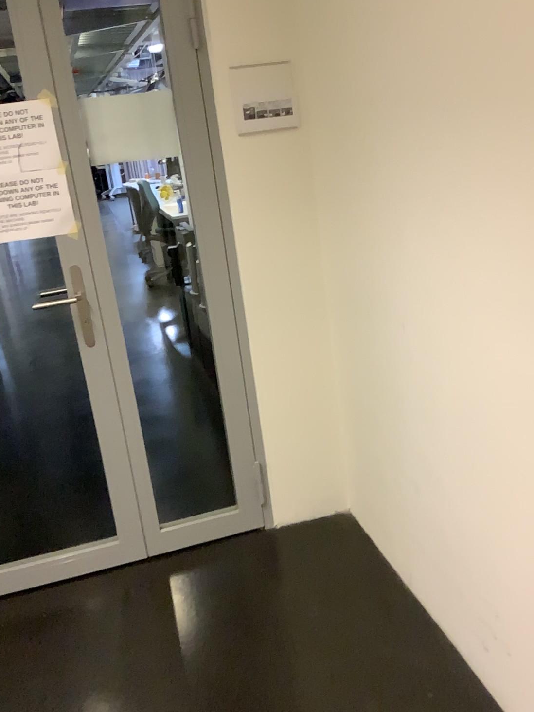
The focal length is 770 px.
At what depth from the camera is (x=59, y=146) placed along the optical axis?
2.52 metres

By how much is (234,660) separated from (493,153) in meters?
1.65

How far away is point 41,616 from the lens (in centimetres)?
269

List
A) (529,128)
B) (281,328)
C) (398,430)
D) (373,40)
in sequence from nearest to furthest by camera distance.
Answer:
(529,128)
(373,40)
(398,430)
(281,328)

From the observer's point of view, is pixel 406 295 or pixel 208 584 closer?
pixel 406 295

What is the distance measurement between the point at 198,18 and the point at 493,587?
1940 mm

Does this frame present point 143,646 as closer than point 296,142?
Yes

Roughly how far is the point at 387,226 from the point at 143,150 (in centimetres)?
95

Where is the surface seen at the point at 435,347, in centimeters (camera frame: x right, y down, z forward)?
(44, -2, 200)

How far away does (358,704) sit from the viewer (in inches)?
82.9

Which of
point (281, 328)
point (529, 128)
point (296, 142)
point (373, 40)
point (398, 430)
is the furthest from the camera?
point (281, 328)

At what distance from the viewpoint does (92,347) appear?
2.71 meters

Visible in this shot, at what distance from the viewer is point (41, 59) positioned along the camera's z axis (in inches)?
95.5

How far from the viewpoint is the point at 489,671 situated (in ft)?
6.67

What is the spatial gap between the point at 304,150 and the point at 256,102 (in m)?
0.23

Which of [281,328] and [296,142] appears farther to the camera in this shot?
[281,328]

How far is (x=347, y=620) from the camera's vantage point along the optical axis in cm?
245

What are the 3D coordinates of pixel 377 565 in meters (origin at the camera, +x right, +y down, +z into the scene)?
(0.39, 0.74, 2.71)

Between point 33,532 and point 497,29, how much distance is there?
2555mm

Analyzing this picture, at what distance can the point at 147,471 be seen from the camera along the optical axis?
3642mm

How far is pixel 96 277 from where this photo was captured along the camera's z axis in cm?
267

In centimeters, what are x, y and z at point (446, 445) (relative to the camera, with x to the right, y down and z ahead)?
(48, 24, 205)

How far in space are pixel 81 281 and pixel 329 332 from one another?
2.98 ft
